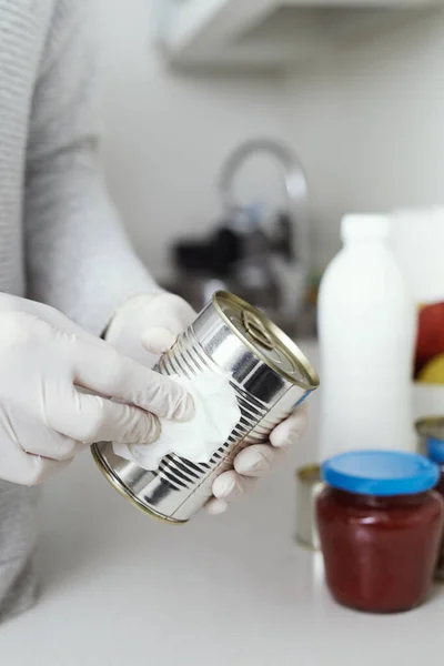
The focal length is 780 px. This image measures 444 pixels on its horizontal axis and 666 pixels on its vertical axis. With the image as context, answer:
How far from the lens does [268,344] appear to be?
50 centimetres

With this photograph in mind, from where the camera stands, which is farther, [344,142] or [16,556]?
[344,142]

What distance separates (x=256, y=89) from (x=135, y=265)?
1544 mm

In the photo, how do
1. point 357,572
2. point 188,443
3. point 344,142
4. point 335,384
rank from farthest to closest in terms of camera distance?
point 344,142, point 335,384, point 357,572, point 188,443

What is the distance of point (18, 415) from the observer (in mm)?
464

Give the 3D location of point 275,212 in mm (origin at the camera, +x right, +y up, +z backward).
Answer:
(137, 306, -1990)

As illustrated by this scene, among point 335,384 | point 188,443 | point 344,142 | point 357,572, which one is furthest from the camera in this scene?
point 344,142

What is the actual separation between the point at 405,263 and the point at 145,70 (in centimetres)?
113

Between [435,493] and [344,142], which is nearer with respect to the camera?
[435,493]

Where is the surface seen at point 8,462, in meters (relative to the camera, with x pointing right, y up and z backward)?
(-0.13, -0.08, -0.48)

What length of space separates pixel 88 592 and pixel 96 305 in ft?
0.78

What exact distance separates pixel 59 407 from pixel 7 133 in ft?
0.81

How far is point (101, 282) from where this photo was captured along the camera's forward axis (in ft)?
2.24

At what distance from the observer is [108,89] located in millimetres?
1970

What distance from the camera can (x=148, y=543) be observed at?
2.22 feet

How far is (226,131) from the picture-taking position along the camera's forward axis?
6.85 ft

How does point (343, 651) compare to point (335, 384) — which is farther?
point (335, 384)

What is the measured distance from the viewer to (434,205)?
1.41 meters

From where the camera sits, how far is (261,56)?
189 cm

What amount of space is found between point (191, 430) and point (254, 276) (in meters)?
1.30

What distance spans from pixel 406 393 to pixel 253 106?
1584 millimetres

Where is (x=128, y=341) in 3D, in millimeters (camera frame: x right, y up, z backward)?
(-76, -7, -633)

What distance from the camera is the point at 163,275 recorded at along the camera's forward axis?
2012 mm
